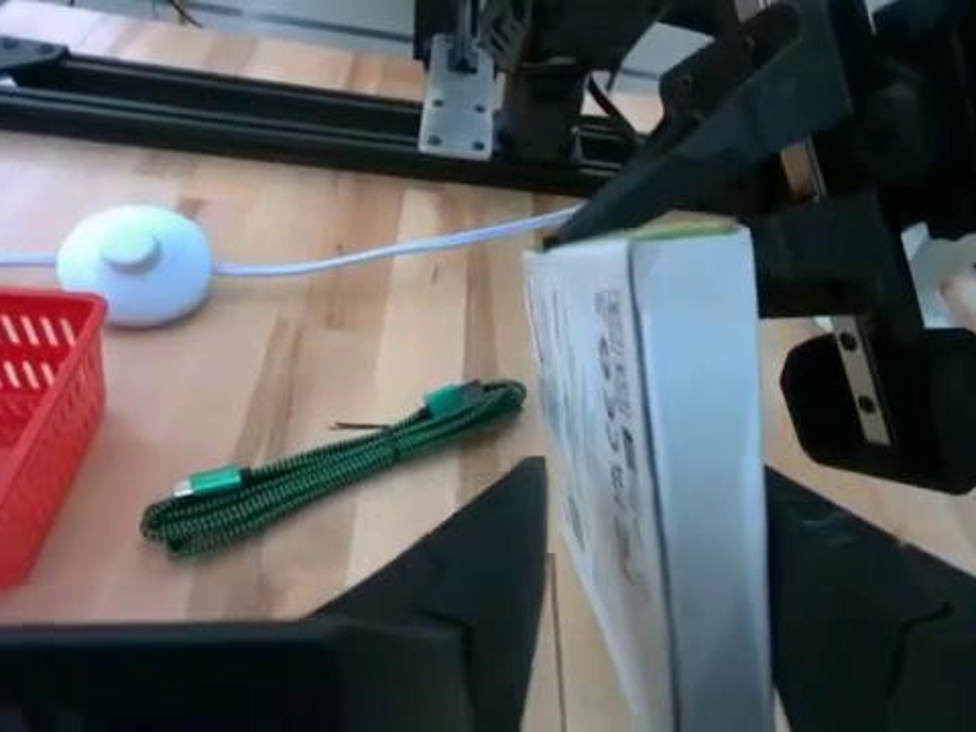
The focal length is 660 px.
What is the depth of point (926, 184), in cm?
16.0
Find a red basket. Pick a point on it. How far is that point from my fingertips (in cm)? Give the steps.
Where the fingertips would meet: at (642, 487), depth: about 11.0 cm
Red basket: at (13, 338), depth: about 27.0 cm
Ahead = object depth - fingertip depth = 27.0 - 11.0 = 16.0 cm
Right of the fingertips: about -24.6 cm
Down from the fingertips: about -3.3 cm
Total distance = sqrt(ahead^2 + right^2 + down^2) = sqrt(16.0^2 + (-24.6)^2 + (-3.3)^2) = 29.5 cm
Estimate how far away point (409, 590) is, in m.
0.063
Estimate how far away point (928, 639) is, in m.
0.055
